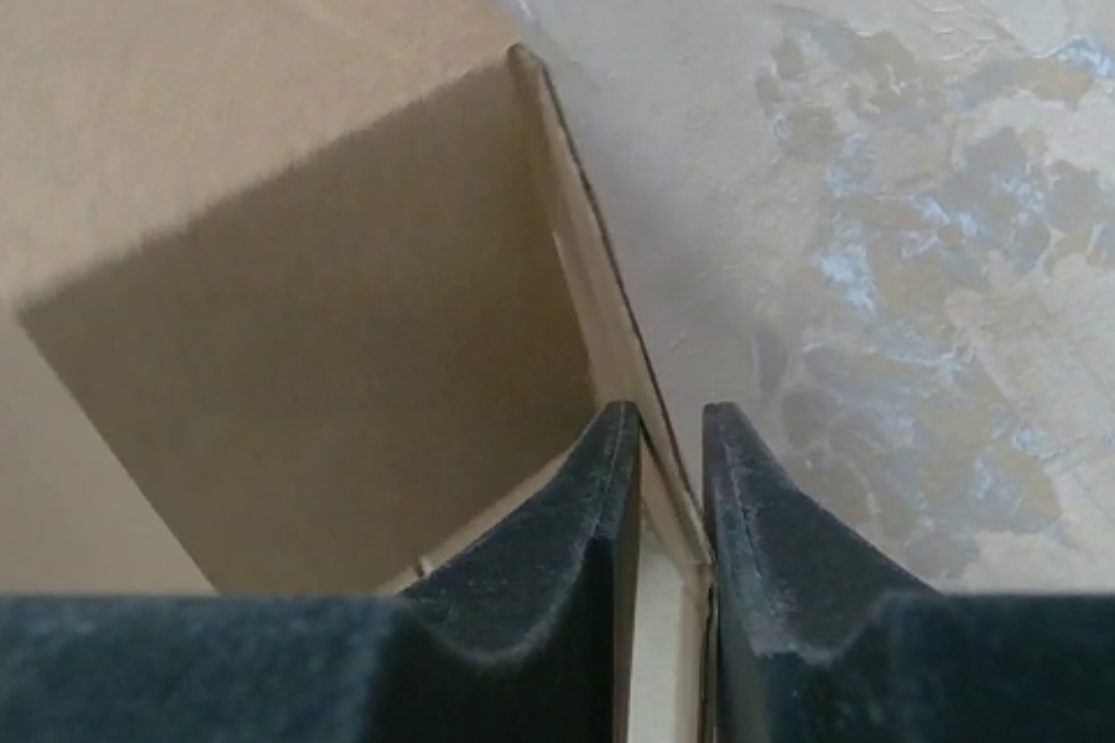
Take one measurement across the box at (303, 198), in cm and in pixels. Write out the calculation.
Real size ≈ 6.2 cm
Opposite edges: (60, 377), (516, 43)
Size in the image = √((516 - 60)² + (377 - 43)²) = 565 px
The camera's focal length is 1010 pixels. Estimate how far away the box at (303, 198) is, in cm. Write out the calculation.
Depth = focal length × real size / size in the image = 1010 × 6.2 / 565 = 11.1 cm
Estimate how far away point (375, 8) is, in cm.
11.8
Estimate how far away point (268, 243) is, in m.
0.11
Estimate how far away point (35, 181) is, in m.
0.11
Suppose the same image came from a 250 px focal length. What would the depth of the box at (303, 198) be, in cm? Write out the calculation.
Depth = focal length × real size / size in the image = 250 × 6.2 / 565 = 2.7 cm
